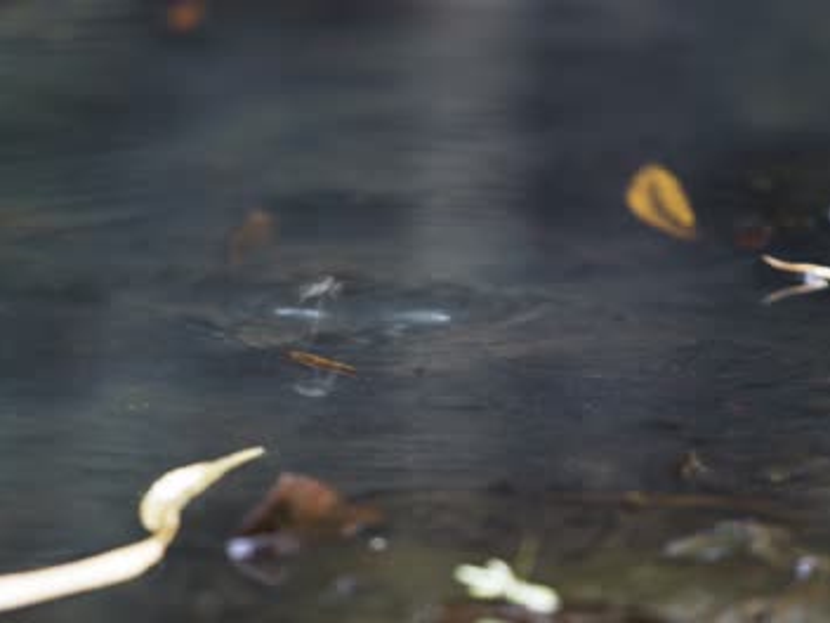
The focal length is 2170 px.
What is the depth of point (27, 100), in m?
0.986
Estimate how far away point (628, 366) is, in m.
0.657
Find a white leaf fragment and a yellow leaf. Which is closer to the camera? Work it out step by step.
White leaf fragment: pixel (505, 586), depth: about 51.3 cm
Yellow leaf: pixel (661, 201), depth: about 86.5 cm
Depths: 51.3 < 86.5
Closer: white leaf fragment
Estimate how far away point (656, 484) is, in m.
0.568
